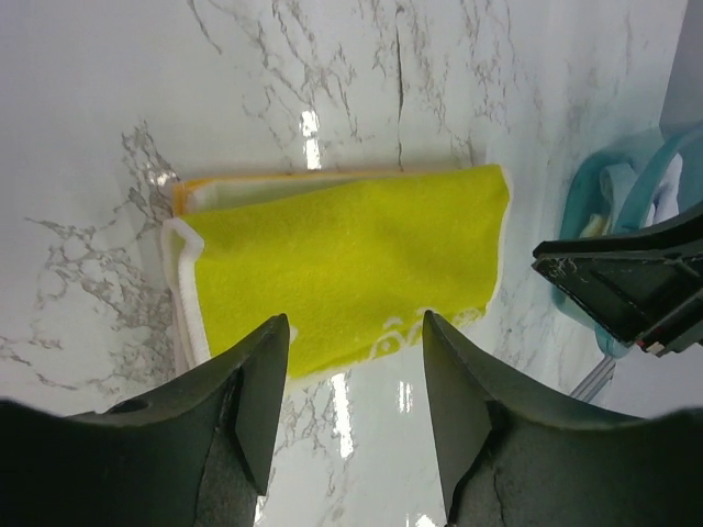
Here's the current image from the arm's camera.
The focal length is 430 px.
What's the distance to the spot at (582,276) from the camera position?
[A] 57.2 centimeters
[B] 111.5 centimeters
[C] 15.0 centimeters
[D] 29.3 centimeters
D
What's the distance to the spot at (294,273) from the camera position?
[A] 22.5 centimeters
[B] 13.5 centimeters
A
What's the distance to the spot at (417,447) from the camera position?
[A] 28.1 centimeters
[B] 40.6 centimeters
B
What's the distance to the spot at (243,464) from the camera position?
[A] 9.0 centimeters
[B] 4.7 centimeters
A
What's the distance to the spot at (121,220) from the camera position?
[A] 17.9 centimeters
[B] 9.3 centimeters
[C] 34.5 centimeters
A
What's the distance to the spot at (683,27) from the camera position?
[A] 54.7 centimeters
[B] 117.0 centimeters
A
